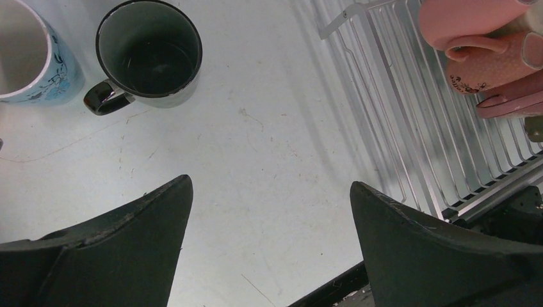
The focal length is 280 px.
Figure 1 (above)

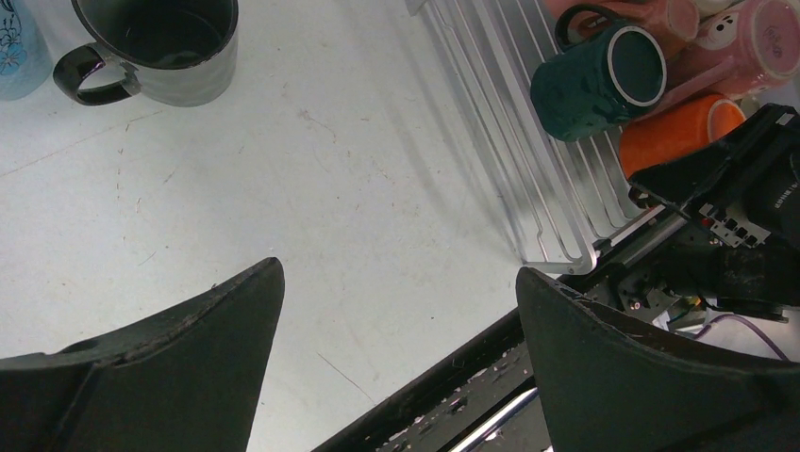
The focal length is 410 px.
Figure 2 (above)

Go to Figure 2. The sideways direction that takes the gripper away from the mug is right.
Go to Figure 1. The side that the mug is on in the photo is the left.
